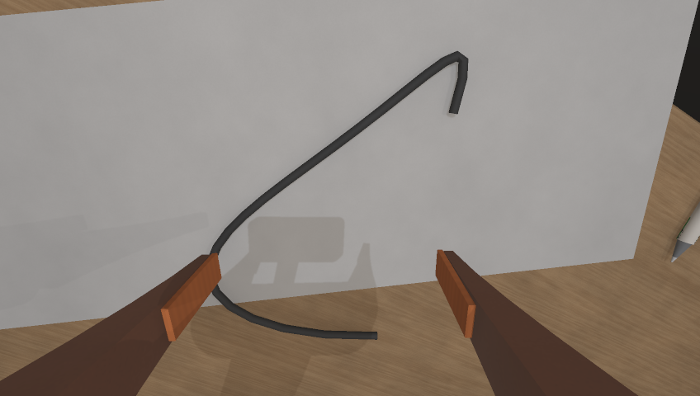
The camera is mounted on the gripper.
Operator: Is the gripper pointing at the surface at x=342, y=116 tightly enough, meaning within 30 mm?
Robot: No.
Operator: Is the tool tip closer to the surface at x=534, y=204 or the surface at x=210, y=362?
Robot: surface at x=534, y=204
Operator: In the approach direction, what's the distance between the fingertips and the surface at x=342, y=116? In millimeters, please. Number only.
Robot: 126
